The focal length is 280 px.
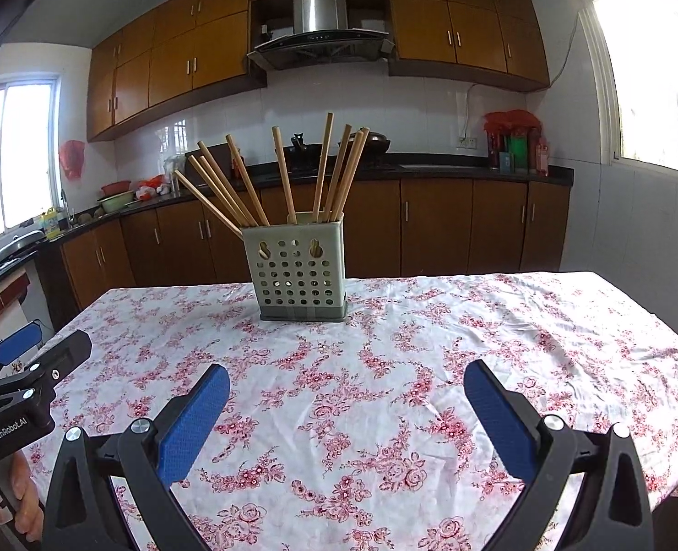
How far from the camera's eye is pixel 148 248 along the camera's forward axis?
163.8cm

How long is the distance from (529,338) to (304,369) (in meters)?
0.299

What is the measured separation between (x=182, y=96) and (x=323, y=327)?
1998 millimetres

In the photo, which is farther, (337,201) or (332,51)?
(332,51)

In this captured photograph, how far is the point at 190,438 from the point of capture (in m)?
0.074

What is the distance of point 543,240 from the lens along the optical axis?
1.466 m

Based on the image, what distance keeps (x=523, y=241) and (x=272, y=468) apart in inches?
71.12

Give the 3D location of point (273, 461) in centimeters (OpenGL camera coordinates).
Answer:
(-5.7, -15.6, -19.7)

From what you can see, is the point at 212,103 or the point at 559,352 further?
the point at 212,103

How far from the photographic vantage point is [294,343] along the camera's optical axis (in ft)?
1.168

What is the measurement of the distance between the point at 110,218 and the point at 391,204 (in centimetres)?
188.8

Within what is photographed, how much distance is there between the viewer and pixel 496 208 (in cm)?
142.6

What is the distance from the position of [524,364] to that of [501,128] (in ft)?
6.427

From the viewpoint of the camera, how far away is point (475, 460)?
0.577 ft

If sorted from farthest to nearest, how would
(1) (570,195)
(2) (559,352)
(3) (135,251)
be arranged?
(3) (135,251) > (1) (570,195) > (2) (559,352)

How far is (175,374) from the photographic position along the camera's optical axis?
29.8 centimetres

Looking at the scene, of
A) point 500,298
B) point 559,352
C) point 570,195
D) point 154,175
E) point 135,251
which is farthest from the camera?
point 154,175

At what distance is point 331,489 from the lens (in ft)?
0.563

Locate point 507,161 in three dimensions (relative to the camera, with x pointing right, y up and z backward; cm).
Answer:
(113.3, 78.6, -156.3)

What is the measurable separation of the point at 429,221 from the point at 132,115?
2.261 meters

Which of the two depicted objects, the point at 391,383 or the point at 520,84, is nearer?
the point at 391,383

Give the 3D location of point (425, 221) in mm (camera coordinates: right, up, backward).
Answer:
(476, 301, -1495)

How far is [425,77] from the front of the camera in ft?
5.310
